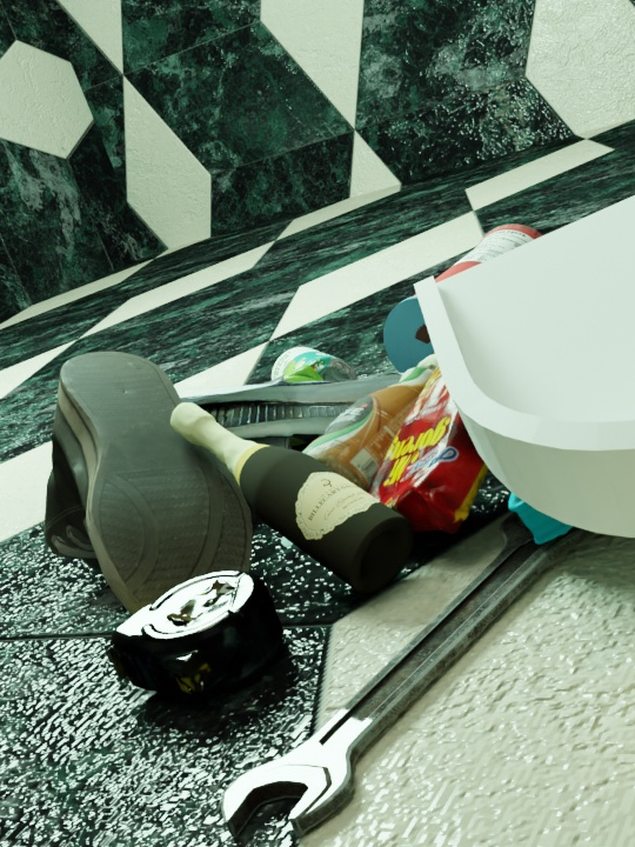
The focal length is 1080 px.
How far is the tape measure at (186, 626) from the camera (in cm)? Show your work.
Edges: (117, 674), (268, 591)
Real size across the view ~ 8.6 cm
Size in pixels = sqrt((268 - 117)**2 + (674 - 591)**2) = 172 px
Depth = focal length * real size / size in pixels = 1080 * 8.6 / 172 = 54.0 cm
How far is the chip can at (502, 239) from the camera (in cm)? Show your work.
Edges: (525, 225), (395, 369)
Real size across the view ~ 17.5 cm
Size in pixels = sqrt((525 - 395)**2 + (369 - 225)**2) = 194 px
Depth = focal length * real size / size in pixels = 1080 * 17.5 / 194 = 97.4 cm
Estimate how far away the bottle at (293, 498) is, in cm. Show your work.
Edges: (178, 405), (401, 570)
Real size across the view ~ 15.8 cm
Size in pixels = sqrt((401 - 178)**2 + (570 - 405)**2) = 277 px
Depth = focal length * real size / size in pixels = 1080 * 15.8 / 277 = 61.6 cm
